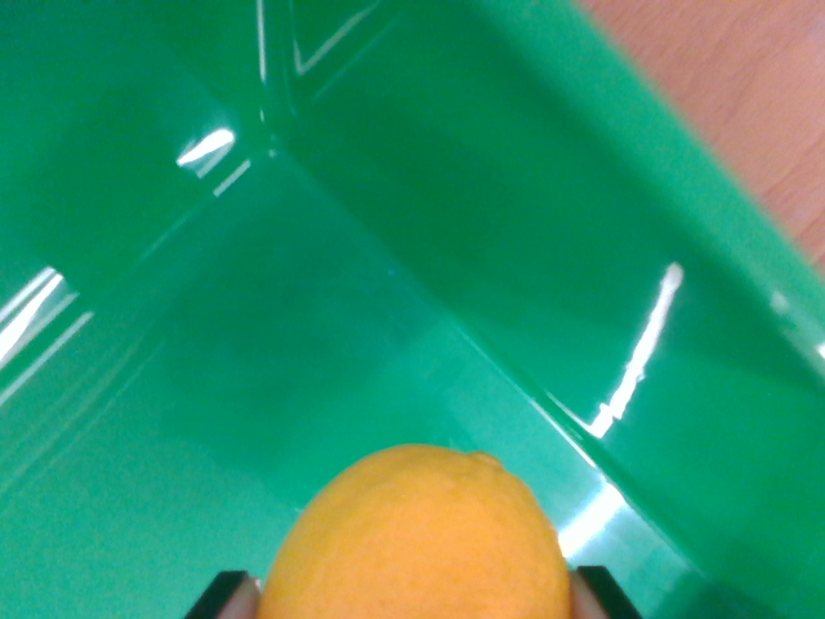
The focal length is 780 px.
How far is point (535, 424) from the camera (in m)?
0.255
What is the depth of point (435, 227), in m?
0.206
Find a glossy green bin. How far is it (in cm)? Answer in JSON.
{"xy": [313, 235], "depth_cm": 24.1}
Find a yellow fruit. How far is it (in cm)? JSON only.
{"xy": [426, 531], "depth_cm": 12.1}
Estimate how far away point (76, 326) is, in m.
0.227
